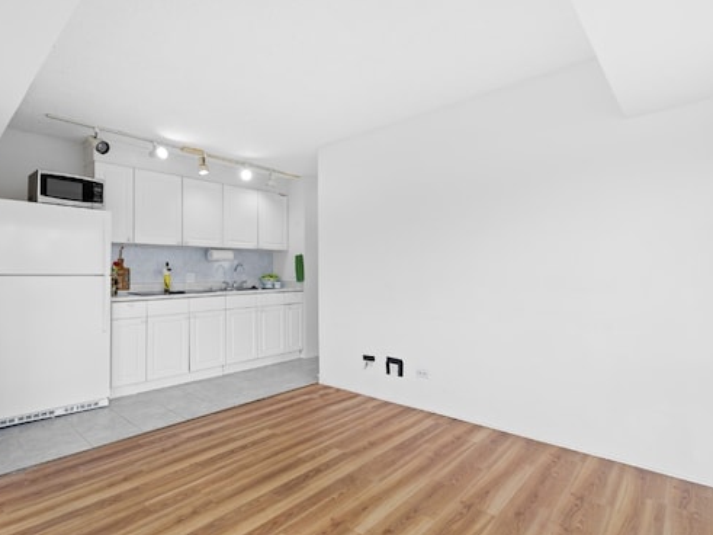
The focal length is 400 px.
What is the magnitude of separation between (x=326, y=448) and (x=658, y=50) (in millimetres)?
2837

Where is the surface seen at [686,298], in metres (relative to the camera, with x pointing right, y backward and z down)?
(1.90, -2.45, 0.18)

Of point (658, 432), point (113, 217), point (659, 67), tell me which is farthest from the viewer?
point (113, 217)

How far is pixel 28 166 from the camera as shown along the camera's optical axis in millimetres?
3682

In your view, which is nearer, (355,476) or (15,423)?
(355,476)

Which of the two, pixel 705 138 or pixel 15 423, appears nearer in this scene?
pixel 705 138

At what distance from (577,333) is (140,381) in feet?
12.5

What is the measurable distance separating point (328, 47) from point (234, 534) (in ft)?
8.84

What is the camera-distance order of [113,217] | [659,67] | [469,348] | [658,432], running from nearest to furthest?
[659,67]
[658,432]
[469,348]
[113,217]

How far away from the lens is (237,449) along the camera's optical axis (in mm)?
2626

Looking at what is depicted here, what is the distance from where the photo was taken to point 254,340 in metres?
4.78

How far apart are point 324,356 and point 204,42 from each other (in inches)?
121

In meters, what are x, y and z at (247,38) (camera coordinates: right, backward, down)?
(-0.65, -2.30, -1.34)

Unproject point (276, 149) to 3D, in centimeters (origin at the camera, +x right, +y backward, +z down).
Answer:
(-90, -436, -131)

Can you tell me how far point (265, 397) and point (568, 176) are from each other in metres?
3.12

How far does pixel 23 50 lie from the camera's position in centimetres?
171

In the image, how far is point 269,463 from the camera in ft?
8.06

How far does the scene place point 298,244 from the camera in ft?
18.5

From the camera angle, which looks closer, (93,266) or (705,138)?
(705,138)

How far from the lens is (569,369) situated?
2.80 meters

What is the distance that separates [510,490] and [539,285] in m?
1.38

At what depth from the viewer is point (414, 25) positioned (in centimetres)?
227

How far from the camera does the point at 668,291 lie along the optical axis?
98.5 inches
